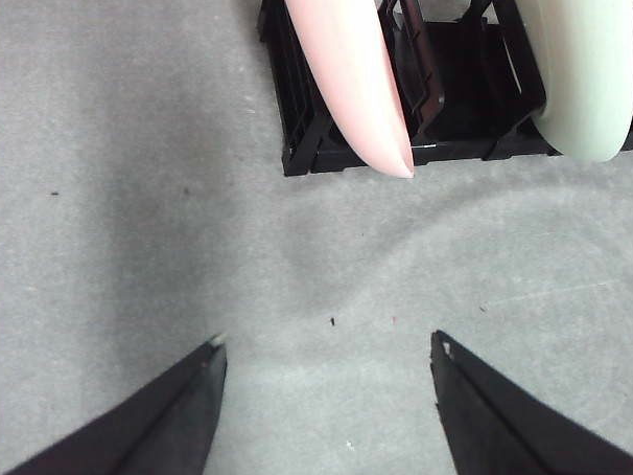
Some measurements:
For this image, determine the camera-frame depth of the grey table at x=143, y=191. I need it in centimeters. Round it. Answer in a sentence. The distance from the camera to the grey table at x=143, y=191 is 30 centimeters.
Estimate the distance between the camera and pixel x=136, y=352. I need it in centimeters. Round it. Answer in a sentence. The estimated depth of pixel x=136, y=352 from the camera is 27 centimeters.
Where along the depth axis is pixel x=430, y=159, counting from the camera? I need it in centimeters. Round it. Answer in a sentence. Seen from the camera, pixel x=430, y=159 lies at a depth of 35 centimeters.
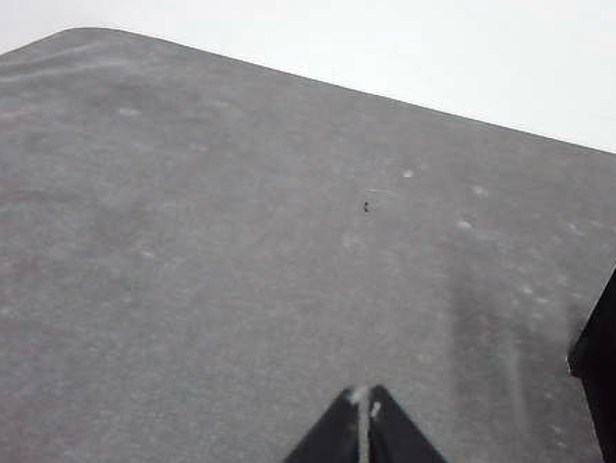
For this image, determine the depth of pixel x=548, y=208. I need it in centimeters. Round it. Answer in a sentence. The distance from the camera to pixel x=548, y=208 is 53 centimeters.
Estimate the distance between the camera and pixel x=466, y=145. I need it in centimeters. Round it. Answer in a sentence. The estimated depth of pixel x=466, y=145 from the camera is 63 centimeters.
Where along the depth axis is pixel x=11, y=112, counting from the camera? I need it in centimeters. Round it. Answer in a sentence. Seen from the camera, pixel x=11, y=112 lies at a depth of 50 centimeters.
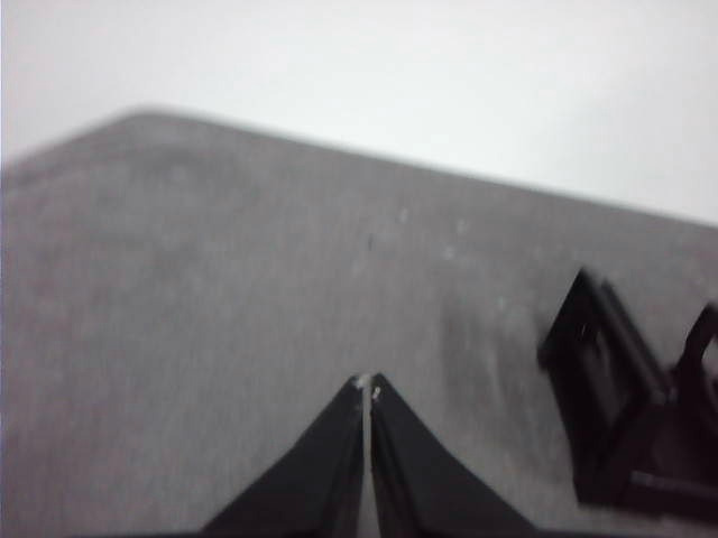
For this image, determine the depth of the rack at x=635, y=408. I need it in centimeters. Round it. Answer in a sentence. The distance from the camera to the rack at x=635, y=408 is 23 centimeters.
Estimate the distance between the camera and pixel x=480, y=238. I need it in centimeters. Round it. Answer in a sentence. The estimated depth of pixel x=480, y=238 from the camera is 52 centimeters.
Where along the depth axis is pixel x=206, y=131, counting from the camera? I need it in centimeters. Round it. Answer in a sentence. Seen from the camera, pixel x=206, y=131 lies at a depth of 65 centimeters.
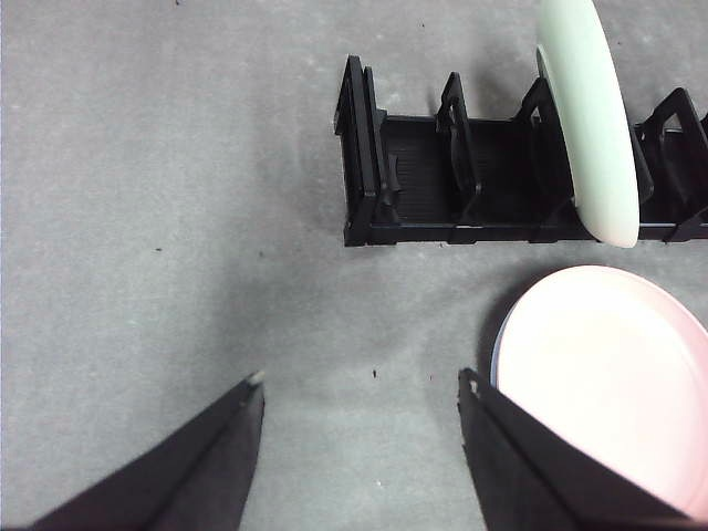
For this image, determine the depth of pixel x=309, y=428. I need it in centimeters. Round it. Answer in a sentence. The distance from the camera to pixel x=309, y=428 is 34 centimeters.
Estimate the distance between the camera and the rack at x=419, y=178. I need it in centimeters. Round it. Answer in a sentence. The estimated depth of the rack at x=419, y=178 from the camera is 43 centimeters.
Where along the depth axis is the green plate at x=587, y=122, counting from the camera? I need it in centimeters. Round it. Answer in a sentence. Seen from the camera, the green plate at x=587, y=122 lies at a depth of 29 centimeters.
